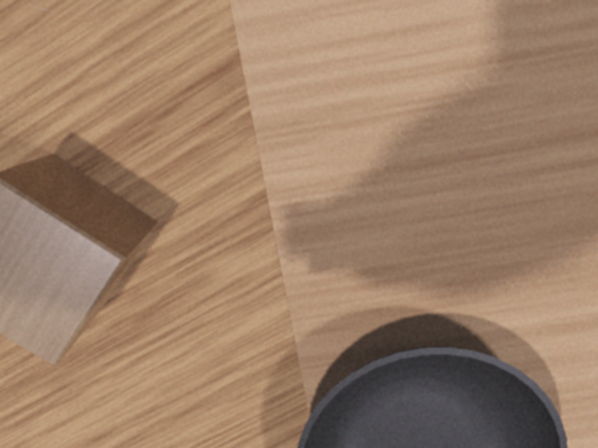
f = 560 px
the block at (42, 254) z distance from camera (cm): 18.9
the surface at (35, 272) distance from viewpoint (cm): 19.1
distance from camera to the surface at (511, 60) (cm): 22.4
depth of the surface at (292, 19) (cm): 21.9
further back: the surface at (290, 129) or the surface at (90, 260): surface at (290, 129)
